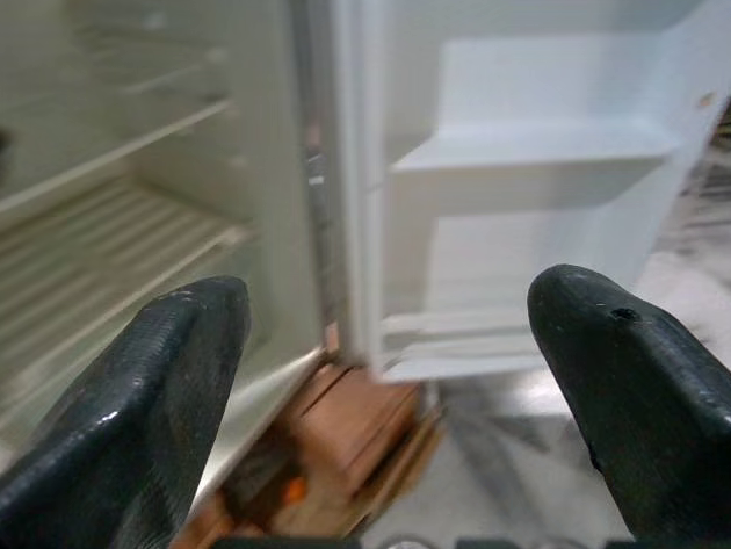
From where the picture was taken, point column 431, row 69 is about 495mm away.
The distance between the lens and point column 280, row 363 is 784mm.
Relative to the camera, point column 340, row 529 sits at a depth of 808mm.
The 3D distance between point column 634, row 62 and point column 22, row 254 comes to 754mm.
In camera coordinates, point column 277, row 370 has a depth of 775mm.
